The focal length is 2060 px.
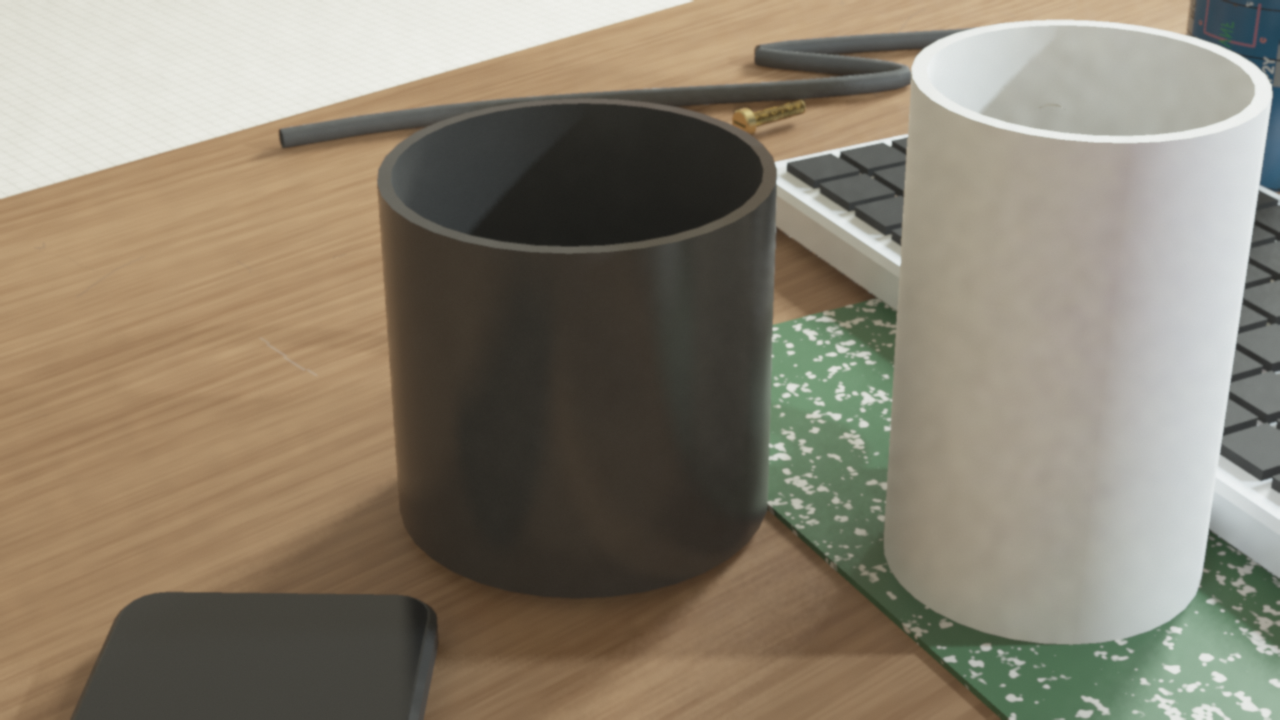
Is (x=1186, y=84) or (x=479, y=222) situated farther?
(x=479, y=222)

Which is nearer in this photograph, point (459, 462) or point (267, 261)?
point (459, 462)

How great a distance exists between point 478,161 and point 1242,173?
0.580 feet

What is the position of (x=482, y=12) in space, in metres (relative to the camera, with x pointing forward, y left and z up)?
(3.019, 0.231, 0.509)

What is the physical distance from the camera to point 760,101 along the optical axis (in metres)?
0.72

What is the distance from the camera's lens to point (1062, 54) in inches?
17.43

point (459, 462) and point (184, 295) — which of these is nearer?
point (459, 462)

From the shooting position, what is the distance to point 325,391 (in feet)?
1.76

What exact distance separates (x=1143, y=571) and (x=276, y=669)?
179mm

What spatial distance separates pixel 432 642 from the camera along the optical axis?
42.6cm

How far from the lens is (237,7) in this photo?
3045mm

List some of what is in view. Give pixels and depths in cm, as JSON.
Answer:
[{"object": "mug", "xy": [580, 353], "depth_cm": 42.1}]

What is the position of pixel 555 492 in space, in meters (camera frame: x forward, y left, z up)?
(0.437, 0.018, -0.028)

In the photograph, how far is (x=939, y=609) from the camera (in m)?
0.44

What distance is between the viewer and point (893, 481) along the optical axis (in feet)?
1.48

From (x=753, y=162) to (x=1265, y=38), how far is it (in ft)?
0.74

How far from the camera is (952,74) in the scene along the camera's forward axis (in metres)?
0.43

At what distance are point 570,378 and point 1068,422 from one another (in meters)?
0.10
